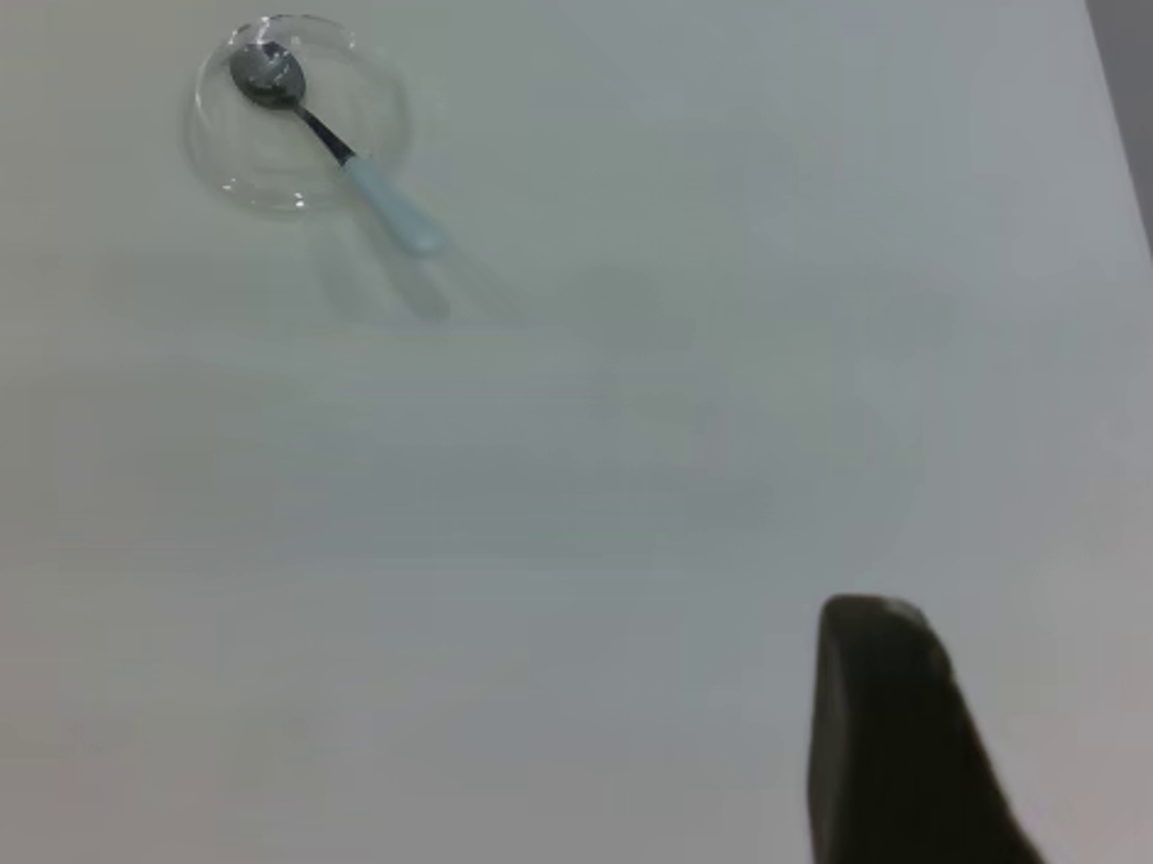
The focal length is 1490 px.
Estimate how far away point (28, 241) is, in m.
0.53
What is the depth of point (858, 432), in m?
0.52
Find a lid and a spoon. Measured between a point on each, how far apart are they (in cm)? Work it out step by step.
Lid: pixel (253, 152), depth ~ 56.1 cm
Spoon: pixel (265, 72), depth ~ 57.7 cm
Offset across the image ~ 3.3 cm
Depth offset = 57.7 - 56.1 = 1.6 cm
Straight-line distance = sqrt(offset across the image**2 + depth offset**2) = sqrt(3.3**2 + 1.6**2) = 3.7 cm
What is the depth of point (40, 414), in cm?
50.1
